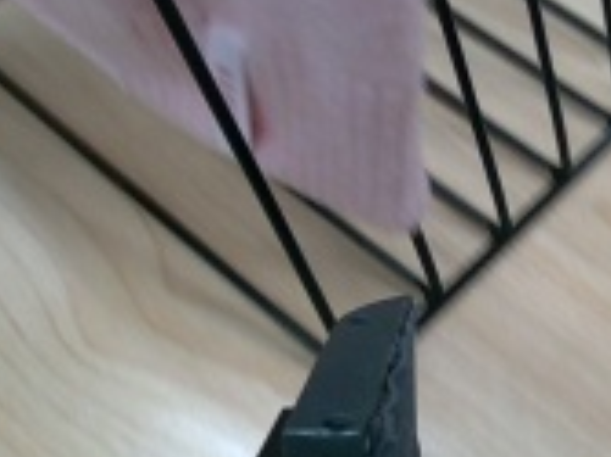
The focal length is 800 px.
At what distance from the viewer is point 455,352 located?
21.1 cm

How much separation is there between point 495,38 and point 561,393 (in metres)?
0.135

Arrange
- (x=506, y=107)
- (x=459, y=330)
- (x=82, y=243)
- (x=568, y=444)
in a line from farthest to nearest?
1. (x=506, y=107)
2. (x=82, y=243)
3. (x=459, y=330)
4. (x=568, y=444)

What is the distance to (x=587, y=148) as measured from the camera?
24.9 cm

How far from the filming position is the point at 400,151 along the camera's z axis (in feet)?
0.569

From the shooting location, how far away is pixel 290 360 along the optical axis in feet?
0.700

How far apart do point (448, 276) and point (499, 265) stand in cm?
1.6

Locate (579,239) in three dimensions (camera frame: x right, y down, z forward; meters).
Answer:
(0.082, 0.003, 0.229)

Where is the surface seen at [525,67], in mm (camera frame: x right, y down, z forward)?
(75, -56, 271)

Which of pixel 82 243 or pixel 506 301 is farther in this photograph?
pixel 82 243

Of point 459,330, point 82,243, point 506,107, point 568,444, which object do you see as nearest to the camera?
point 568,444

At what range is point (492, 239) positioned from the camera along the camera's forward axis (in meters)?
0.230

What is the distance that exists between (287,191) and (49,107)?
79mm

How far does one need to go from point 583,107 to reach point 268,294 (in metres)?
0.123

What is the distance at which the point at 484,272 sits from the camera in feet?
0.738

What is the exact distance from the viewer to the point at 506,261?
227mm

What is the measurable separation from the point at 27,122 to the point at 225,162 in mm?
60

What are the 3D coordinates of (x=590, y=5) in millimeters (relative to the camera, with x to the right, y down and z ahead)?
(106, -84, 289)

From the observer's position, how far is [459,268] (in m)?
0.226

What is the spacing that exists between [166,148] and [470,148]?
0.092 meters

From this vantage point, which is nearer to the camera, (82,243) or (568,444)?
(568,444)

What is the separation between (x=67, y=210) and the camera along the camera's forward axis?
0.812 ft

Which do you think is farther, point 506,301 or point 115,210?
point 115,210
